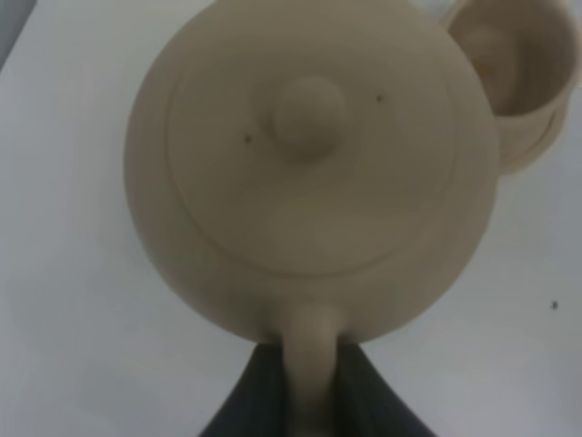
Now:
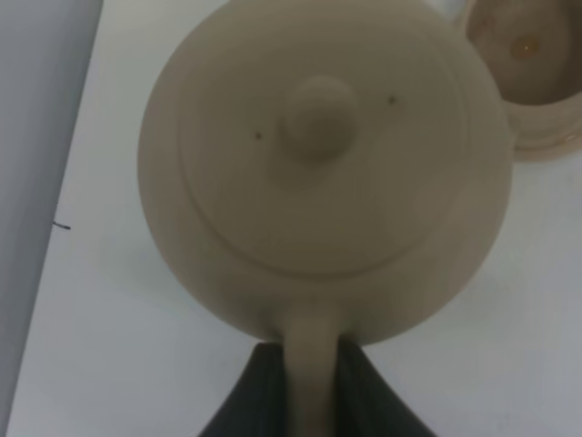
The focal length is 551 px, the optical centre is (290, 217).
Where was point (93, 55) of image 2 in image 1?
out of view
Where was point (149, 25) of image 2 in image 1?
out of view
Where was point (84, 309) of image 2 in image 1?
out of view
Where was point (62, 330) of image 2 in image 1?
out of view
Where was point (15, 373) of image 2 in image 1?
out of view
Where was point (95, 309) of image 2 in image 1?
out of view
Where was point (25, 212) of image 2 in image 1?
out of view
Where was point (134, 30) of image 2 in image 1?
out of view
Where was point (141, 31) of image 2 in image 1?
out of view
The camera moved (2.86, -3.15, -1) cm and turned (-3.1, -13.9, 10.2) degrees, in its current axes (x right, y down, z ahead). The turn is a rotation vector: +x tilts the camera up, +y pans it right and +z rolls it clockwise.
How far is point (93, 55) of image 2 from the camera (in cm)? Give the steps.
Match in image 1: out of view, so can't triangulate
Depth ≈ 23.8 cm
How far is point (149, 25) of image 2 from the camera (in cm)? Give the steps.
Match in image 1: out of view, so can't triangulate
Depth ≈ 23.5 cm
